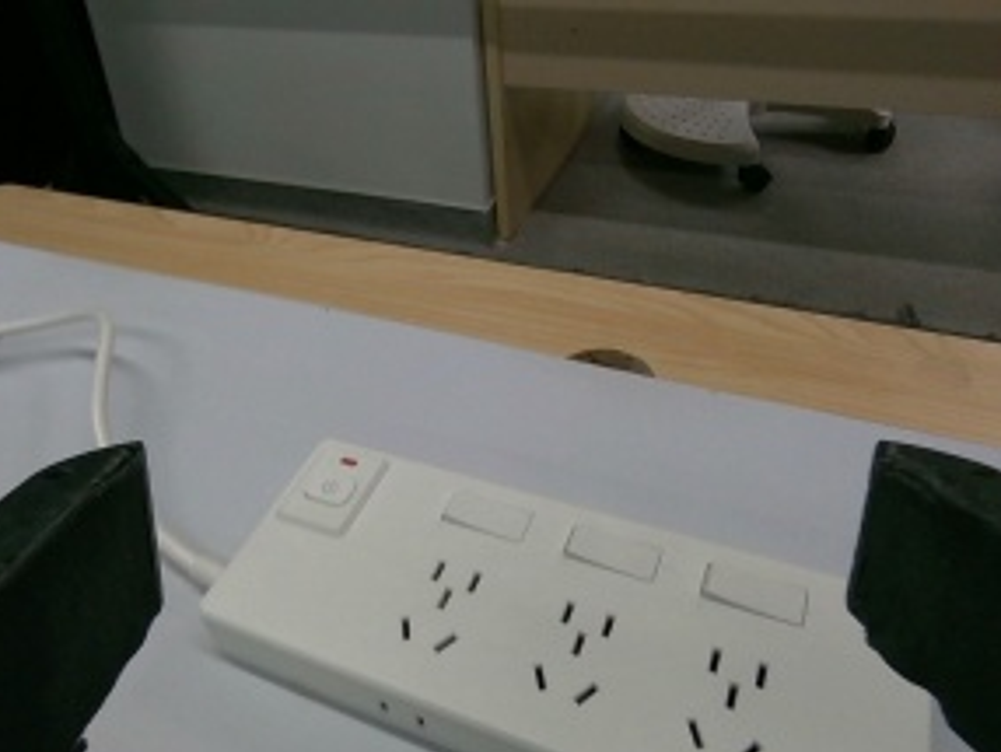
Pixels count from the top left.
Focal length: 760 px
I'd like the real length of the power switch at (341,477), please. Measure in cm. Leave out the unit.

3.4

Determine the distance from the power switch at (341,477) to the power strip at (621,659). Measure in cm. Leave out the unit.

11.9

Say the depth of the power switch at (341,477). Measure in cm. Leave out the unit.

28.4

